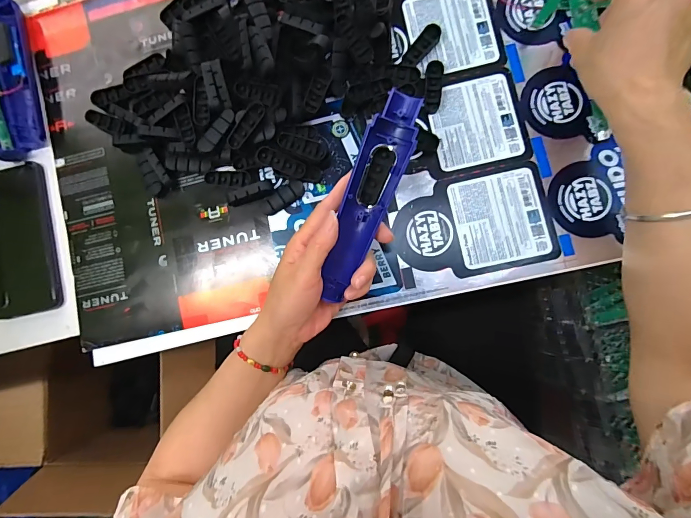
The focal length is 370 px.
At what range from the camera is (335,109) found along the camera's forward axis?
0.378 meters

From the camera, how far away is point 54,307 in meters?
0.375

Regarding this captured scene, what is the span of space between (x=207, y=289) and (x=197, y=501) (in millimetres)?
193

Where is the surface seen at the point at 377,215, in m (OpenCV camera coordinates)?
(0.026, -0.035, 0.310)

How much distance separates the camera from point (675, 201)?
276 millimetres

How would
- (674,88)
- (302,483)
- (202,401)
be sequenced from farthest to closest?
(202,401)
(674,88)
(302,483)

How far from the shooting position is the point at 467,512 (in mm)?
193

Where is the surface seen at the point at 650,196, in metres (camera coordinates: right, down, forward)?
(0.223, -0.045, 0.289)

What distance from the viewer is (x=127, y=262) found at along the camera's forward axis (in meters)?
0.378

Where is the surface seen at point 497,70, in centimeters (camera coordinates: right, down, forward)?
(14.7, -18.3, 37.7)

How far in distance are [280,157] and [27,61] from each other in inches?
11.81

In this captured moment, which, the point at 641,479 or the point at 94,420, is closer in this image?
the point at 641,479

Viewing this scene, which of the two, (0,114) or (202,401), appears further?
(0,114)

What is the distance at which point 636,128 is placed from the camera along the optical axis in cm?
28.6

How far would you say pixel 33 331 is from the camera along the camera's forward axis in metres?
0.371

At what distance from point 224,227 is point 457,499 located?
30.0 centimetres

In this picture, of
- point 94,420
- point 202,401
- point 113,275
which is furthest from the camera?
point 94,420

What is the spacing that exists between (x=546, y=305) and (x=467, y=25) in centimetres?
42.1

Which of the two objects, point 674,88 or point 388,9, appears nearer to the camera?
point 674,88

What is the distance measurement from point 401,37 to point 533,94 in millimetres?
140

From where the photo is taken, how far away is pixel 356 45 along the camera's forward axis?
14.25 inches

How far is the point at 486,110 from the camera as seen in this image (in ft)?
1.225

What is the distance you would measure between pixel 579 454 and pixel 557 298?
23.3 cm
